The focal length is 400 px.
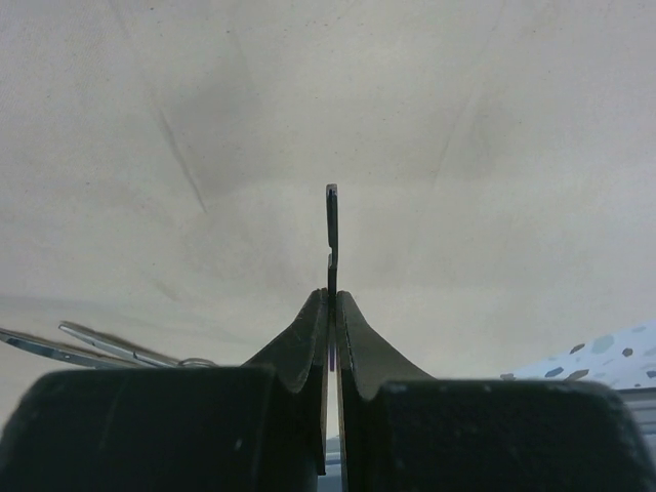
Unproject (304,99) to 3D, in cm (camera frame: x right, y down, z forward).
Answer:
(-1.3, -6.3, 16.6)

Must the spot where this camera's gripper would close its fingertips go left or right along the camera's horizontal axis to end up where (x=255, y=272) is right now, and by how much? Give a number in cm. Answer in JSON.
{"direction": "left", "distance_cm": 4.2}

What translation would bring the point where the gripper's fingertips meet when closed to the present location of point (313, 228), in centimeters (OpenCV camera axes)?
(-1.0, -3.0, 5.7)

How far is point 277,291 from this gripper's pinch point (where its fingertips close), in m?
0.087

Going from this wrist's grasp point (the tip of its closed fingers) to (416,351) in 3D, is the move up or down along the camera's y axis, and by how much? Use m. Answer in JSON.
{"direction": "down", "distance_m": 0.052}

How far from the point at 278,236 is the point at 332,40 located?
9.4cm

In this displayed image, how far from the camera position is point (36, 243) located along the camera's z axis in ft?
0.623

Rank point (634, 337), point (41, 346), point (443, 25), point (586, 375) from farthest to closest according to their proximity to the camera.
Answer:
point (586, 375)
point (634, 337)
point (41, 346)
point (443, 25)

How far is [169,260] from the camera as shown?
8.13 inches

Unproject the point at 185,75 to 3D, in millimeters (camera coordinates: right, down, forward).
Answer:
(-58, -68, 154)

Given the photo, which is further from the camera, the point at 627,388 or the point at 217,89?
the point at 627,388

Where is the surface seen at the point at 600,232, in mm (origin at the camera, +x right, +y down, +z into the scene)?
(157, -12, 237)

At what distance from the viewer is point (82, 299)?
0.705 feet

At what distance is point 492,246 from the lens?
9.11 inches

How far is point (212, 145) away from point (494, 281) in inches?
7.14

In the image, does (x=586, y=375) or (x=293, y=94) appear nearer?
(x=293, y=94)

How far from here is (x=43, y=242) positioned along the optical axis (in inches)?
7.48

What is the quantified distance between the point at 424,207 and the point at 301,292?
84 mm

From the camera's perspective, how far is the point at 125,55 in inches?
5.79

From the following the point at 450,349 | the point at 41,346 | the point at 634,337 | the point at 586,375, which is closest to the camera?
the point at 41,346

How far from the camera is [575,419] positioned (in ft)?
0.103

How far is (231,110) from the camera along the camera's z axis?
164mm

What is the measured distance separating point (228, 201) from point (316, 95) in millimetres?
64

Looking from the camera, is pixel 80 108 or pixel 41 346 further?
pixel 41 346

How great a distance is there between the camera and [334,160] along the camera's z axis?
185 millimetres

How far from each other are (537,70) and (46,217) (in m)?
0.228

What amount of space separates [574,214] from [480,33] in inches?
4.77
